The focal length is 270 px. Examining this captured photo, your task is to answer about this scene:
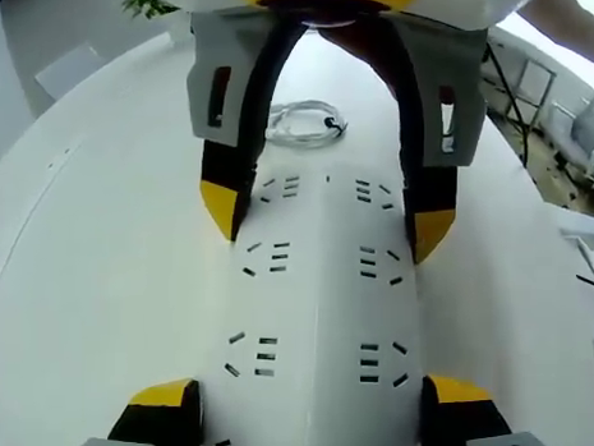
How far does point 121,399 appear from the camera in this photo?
0.101 meters

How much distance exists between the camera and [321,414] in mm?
71

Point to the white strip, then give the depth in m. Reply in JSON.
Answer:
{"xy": [311, 359], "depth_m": 0.087}

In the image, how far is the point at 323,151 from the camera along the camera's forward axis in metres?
0.218

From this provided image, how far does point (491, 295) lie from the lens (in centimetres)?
13.2

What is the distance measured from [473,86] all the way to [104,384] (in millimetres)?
225

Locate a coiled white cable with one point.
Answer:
(304, 119)

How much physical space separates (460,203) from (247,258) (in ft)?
0.527

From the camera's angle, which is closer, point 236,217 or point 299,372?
point 299,372

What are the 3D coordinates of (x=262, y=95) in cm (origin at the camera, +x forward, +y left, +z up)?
(10.0, 1.4, 5.2)

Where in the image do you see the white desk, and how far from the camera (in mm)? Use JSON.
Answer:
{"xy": [73, 283], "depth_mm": 148}

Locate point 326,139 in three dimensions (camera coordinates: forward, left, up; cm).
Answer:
(22.4, -2.5, 7.2)

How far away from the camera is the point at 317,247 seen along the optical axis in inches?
4.74

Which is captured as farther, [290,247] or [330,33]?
[290,247]

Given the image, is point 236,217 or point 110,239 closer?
point 236,217

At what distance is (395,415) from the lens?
0.237 ft

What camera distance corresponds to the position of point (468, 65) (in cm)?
6.8

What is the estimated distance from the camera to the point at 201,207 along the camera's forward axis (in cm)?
18.4

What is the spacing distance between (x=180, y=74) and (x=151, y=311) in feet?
1.430

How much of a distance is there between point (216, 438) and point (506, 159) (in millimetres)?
334
